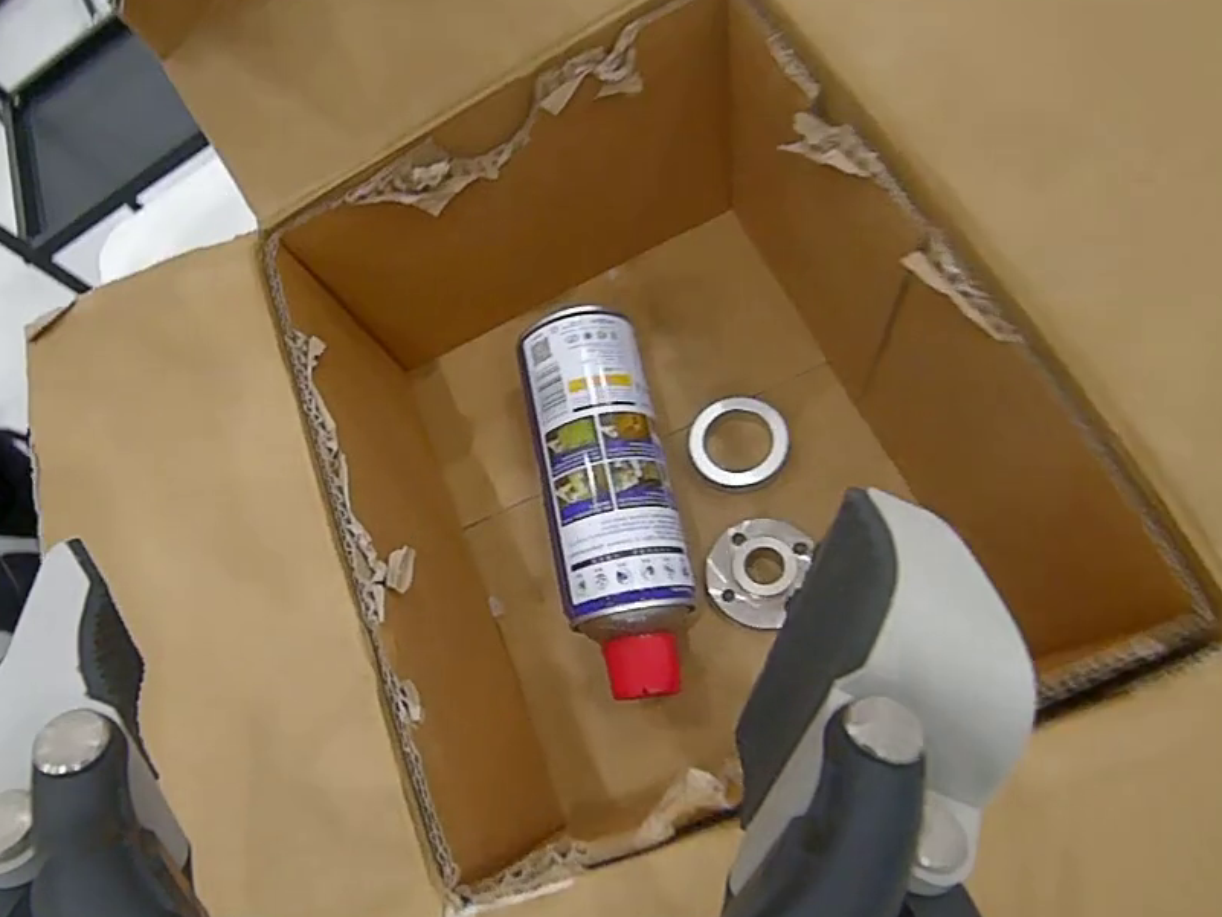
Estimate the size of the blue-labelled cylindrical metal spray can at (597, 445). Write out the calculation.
True span ≈ 19.7 cm
Endpoints: (569, 308), (650, 696)
Apparent span = √((650 - 569)² + (696 - 308)²) = 396 px
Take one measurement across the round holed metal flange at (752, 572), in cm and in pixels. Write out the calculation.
True span ≈ 5.6 cm
Endpoints: (729, 620), (779, 521)
Apparent span = √((779 - 729)² + (620 - 521)²) = 111 px
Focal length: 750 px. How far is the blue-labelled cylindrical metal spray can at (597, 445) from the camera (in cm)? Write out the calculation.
Distance = focal length × true span / apparent span = 750 × 19.7 / 396 = 37.3 cm
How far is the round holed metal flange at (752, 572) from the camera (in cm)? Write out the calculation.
Distance = focal length × true span / apparent span = 750 × 5.6 / 111 = 37.8 cm
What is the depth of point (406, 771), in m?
0.254
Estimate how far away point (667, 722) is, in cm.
37.1
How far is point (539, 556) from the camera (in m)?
0.420
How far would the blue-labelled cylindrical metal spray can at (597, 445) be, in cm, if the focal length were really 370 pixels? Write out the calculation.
Distance = focal length × true span / apparent span = 370 × 19.7 / 396 = 18.4 cm
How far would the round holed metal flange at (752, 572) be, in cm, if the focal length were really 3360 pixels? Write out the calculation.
Distance = focal length × true span / apparent span = 3360 × 5.6 / 111 = 169.5 cm
